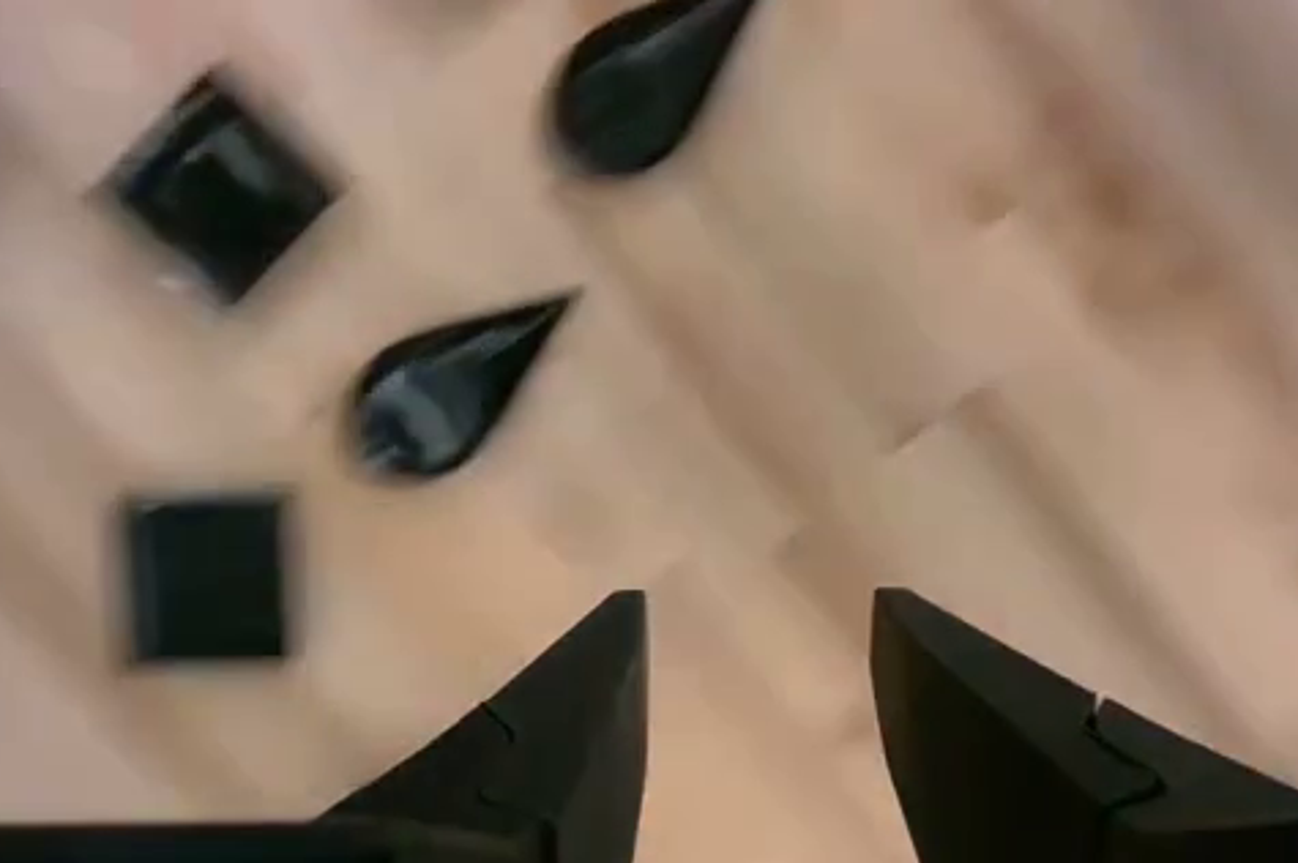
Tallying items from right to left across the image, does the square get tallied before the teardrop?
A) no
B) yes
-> A
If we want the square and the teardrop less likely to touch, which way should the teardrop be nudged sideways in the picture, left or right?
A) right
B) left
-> A
